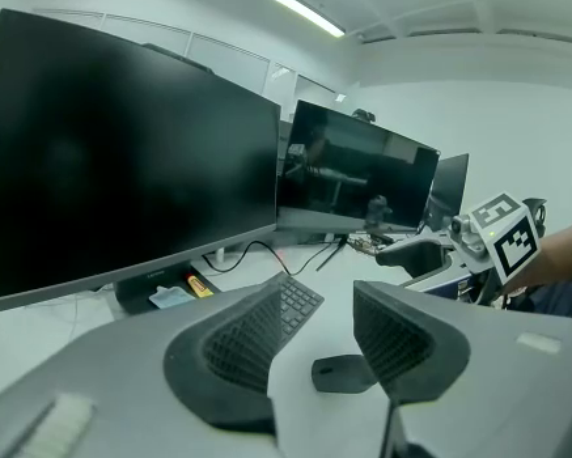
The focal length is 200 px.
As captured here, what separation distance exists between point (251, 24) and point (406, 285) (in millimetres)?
3485

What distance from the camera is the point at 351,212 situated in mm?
615

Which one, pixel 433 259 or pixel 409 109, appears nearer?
pixel 433 259

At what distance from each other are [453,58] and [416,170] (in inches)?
119.47

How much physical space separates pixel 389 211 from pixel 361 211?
12.8 cm

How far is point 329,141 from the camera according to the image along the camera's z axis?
491mm

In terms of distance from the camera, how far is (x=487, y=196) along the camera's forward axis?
64.95 inches

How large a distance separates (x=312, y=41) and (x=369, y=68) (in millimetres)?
1220

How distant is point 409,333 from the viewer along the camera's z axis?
0.229 ft

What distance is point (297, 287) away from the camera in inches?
19.33

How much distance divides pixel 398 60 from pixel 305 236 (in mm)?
3654

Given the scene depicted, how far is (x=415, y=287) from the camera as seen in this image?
0.187m

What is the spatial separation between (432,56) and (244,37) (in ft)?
9.621

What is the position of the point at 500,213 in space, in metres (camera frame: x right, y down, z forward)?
(0.234, -0.003, 0.144)

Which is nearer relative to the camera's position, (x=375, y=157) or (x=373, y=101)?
(x=375, y=157)

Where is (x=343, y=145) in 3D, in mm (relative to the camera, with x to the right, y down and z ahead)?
(161, -233, 505)

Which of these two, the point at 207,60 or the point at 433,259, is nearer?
the point at 433,259

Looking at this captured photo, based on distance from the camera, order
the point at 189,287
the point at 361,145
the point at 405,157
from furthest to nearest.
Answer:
the point at 405,157 → the point at 361,145 → the point at 189,287

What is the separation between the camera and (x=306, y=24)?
7.112ft

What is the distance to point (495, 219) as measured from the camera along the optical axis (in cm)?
14.8

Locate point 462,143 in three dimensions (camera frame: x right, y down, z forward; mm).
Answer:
(2284, -1022, 1768)

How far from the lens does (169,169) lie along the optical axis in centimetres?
27.5

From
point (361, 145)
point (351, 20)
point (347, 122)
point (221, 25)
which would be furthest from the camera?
point (351, 20)
